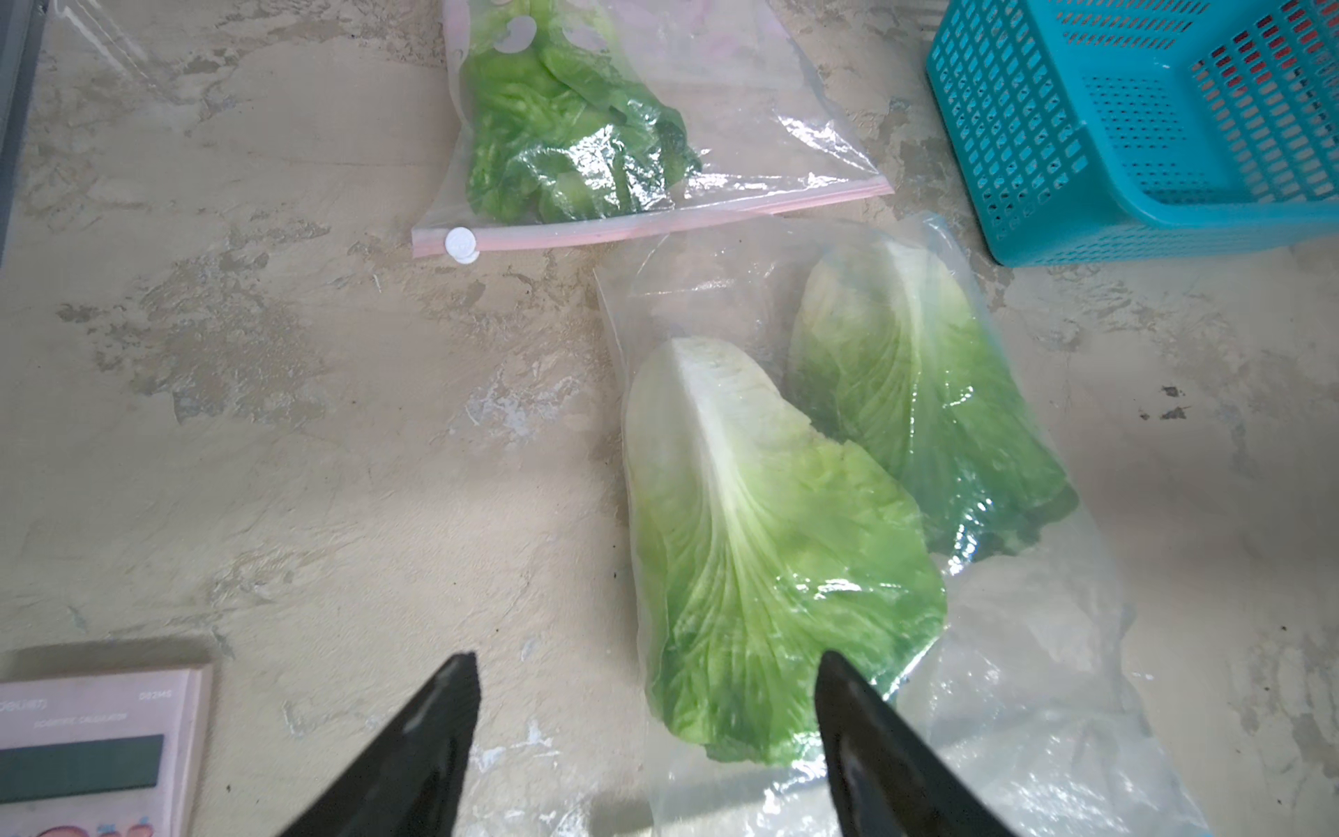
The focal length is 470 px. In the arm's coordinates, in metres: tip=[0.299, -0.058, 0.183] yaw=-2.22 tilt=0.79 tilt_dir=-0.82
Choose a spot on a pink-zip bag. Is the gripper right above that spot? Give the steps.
Pink-zip bag: pixel (761, 146)
Where the gripper would land: (595, 606)
Offset right in the picture ≈ 0.085 m
Offset up in the picture ≈ 0.237 m
Picture right, in the arm's axes = (cos(yaw), sin(yaw)) = (cos(-2.22), sin(-2.22)) = (-0.605, -0.797)
Picture up, in the arm's axes = (-sin(yaw), cos(yaw)) = (0.797, -0.605)
Move = offset right × picture right + offset up × picture up = 0.085 × (-0.605, -0.797) + 0.237 × (0.797, -0.605) = (0.137, -0.211) m
Target = tip + move = (0.299, -0.058) + (0.137, -0.211) = (0.436, -0.269) m
Distance to move = √(0.137² + (-0.211)²) = 0.252 m
Lined up (within 0.02 m)? 0.252 ≥ 0.02, so no
